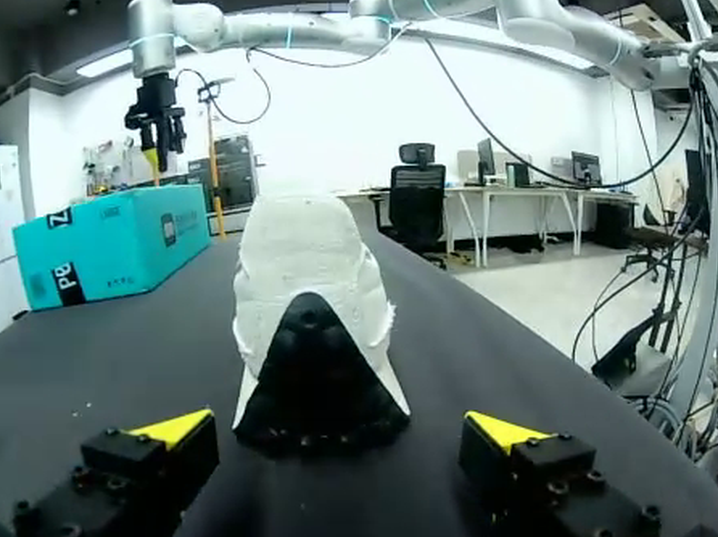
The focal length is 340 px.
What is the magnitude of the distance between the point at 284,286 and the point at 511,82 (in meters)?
4.259

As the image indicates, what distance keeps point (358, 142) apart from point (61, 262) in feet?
10.148

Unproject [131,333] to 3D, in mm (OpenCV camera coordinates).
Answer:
(-239, 64, 294)

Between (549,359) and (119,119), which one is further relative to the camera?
(119,119)

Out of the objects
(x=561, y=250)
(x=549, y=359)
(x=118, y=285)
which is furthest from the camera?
(x=561, y=250)

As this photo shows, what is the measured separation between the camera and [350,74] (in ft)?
9.795

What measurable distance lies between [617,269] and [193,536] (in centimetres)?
404.6

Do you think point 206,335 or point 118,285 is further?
point 118,285

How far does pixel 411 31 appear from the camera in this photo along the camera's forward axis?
9.367ft

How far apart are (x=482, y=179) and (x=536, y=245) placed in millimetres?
1209

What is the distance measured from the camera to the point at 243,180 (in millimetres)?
2798

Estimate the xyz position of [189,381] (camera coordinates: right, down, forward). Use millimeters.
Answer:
(-120, 79, 209)

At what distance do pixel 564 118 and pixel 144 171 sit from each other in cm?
488.6

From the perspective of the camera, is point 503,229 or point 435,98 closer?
point 435,98

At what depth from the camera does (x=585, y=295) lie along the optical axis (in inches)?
91.04

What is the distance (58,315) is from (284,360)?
1.603 feet

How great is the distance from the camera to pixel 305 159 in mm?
3145

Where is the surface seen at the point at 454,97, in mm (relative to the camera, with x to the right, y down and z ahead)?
(1045, -1852, 3222)

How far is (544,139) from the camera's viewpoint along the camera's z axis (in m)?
3.521

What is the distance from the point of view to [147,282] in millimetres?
432

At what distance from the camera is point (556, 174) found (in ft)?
12.083

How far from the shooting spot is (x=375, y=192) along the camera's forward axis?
2871 millimetres

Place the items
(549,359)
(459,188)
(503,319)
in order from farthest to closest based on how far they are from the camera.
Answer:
(459,188), (503,319), (549,359)
